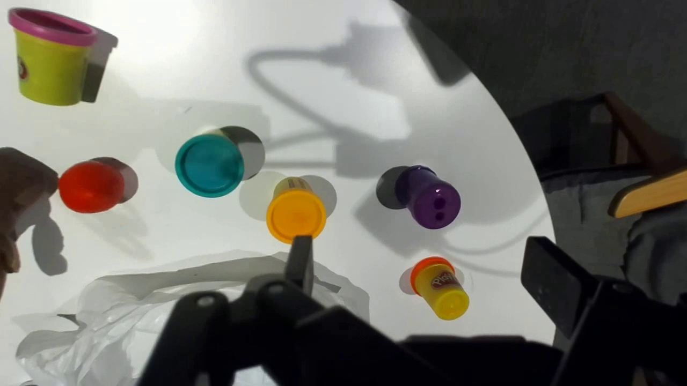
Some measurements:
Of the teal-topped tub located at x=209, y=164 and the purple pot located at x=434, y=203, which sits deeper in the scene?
The purple pot is farther.
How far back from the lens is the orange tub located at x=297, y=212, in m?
The orange tub located at x=297, y=212 sits about 0.335m away.
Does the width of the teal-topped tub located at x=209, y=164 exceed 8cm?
No.
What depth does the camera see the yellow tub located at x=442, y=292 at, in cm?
Its depth is about 39.8cm.
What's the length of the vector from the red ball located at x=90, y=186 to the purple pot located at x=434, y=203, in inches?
They're about 11.1in apart.
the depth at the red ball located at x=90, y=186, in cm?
Close to 30.5cm.
